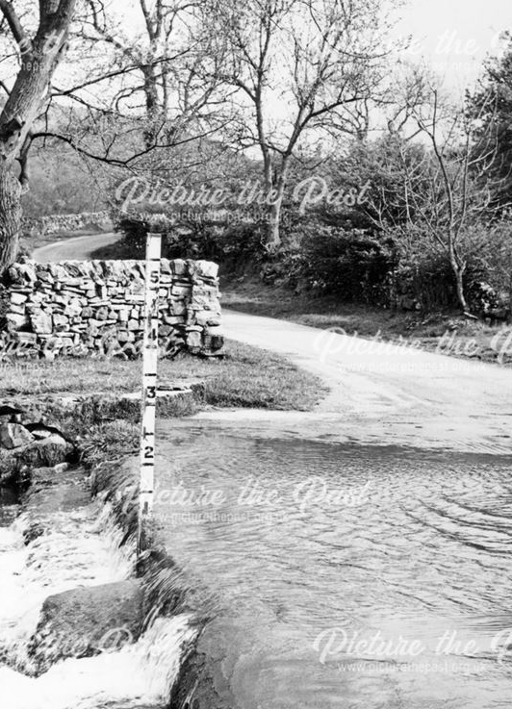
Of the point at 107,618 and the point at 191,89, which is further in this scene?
the point at 191,89

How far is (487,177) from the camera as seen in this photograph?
86.8 feet

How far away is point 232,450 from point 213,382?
325 centimetres

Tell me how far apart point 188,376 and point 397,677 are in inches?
380

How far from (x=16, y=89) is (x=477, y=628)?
14.7 meters

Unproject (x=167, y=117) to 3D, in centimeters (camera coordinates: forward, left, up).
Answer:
(2280, 213, 572)

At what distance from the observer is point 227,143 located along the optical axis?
31.3 meters

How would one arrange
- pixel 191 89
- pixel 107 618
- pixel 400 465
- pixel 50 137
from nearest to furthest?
pixel 107 618, pixel 400 465, pixel 50 137, pixel 191 89

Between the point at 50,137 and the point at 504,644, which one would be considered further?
the point at 50,137

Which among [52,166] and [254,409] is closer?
[254,409]

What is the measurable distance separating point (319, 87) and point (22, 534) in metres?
26.1

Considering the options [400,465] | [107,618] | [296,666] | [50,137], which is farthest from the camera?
[50,137]

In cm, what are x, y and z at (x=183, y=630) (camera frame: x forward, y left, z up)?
(562, 43, -164)

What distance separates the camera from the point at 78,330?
1643 cm

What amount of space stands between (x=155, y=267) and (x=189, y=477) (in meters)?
2.41

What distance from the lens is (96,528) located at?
8631 mm

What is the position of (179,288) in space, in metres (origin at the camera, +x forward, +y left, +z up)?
(16.86, 1.37, 1.19)

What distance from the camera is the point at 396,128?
1182 inches

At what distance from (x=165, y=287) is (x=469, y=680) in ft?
40.9

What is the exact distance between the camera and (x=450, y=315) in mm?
20718

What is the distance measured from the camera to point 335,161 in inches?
1207

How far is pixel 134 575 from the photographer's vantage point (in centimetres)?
709

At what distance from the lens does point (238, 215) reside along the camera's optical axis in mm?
33883
